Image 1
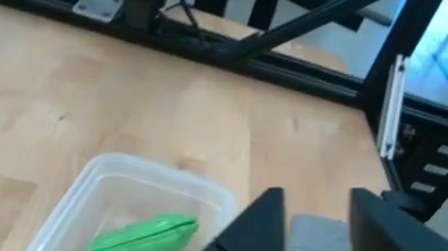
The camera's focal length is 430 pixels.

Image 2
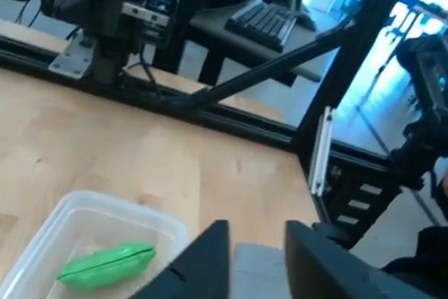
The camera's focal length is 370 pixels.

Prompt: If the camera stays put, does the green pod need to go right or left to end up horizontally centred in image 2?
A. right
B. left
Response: A.

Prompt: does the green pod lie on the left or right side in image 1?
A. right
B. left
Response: B.

